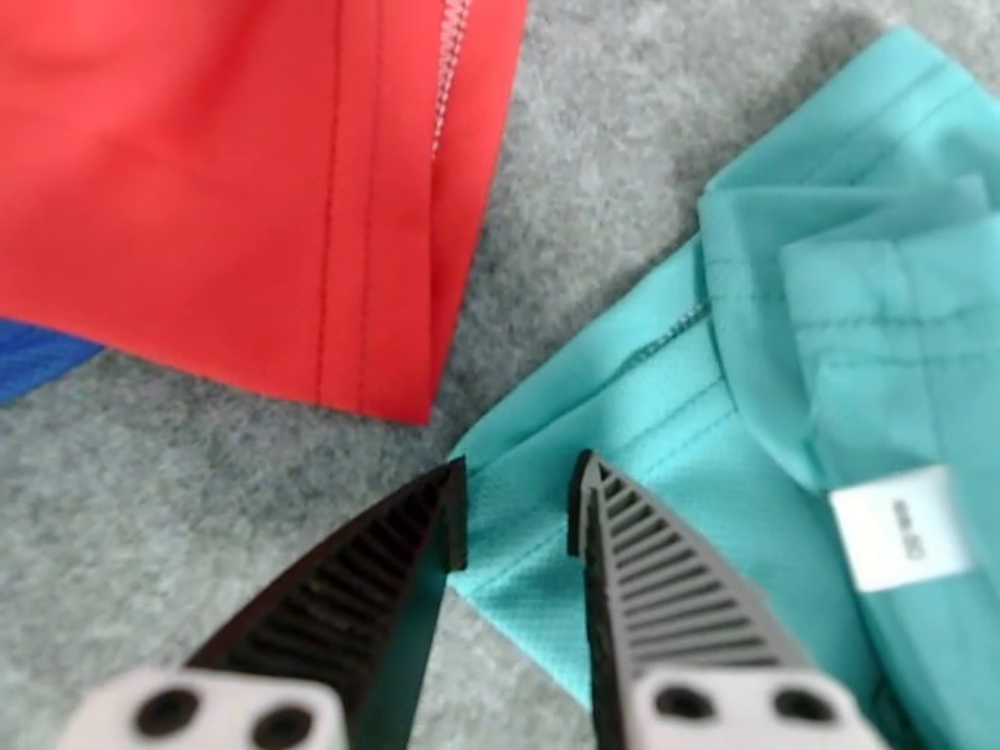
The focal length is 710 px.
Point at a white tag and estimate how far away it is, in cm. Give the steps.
Position in the image: (900, 527)
Endpoints: (845, 546), (958, 516)
Size in pixels = sqrt((958 - 845)^2 + (546 - 516)^2) = 117 px
Actual size: about 2.1 cm
Depth = focal length * actual size / size in pixels = 710 * 2.1 / 117 = 12.7 cm
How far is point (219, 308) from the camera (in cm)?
11.6
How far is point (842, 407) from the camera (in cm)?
13.5
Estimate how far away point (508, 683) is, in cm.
13.2
